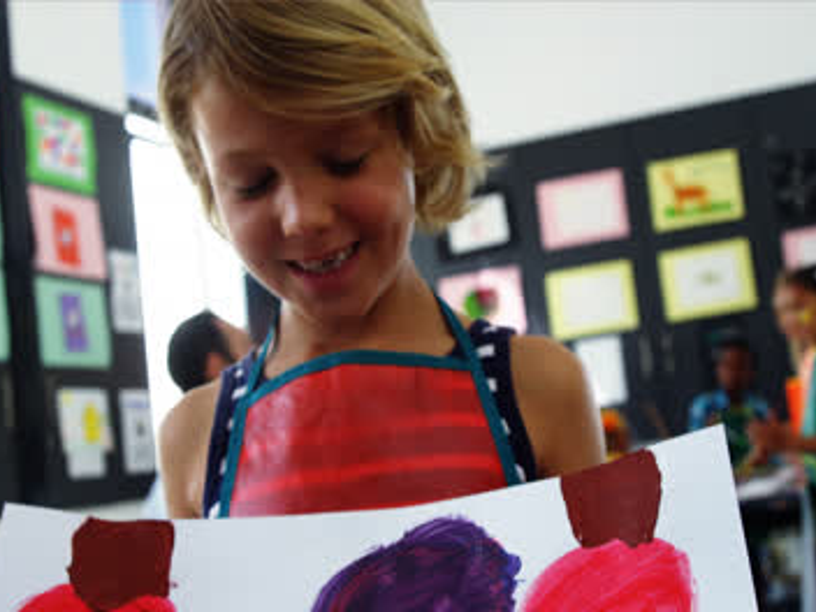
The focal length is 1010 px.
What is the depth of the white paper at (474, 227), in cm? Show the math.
Endpoints: (446, 233), (508, 218)
Actual span ≈ 27.4 cm
Span in pixels = sqrt((508 - 446)^2 + (233 - 218)^2) = 64 px
Depth = focal length * actual span / span in pixels = 1010 * 27.4 / 64 = 432.4 cm
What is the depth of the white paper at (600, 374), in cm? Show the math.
Endpoints: (596, 336), (607, 407)
Actual span ≈ 29.2 cm
Span in pixels = sqrt((607 - 596)^2 + (407 - 336)^2) = 72 px
Depth = focal length * actual span / span in pixels = 1010 * 29.2 / 72 = 409.6 cm
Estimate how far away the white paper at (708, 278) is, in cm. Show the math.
Endpoints: (672, 283), (752, 283)
Actual span ≈ 32.3 cm
Span in pixels = 752 - 672 = 80 px
Depth = focal length * actual span / span in pixels = 1010 * 32.3 / 80 = 407.8 cm
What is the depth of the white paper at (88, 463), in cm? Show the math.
Endpoints: (66, 464), (106, 464)
Actual span ≈ 10.7 cm
Span in pixels = 106 - 66 = 40 px
Depth = focal length * actual span / span in pixels = 1010 * 10.7 / 40 = 270.2 cm
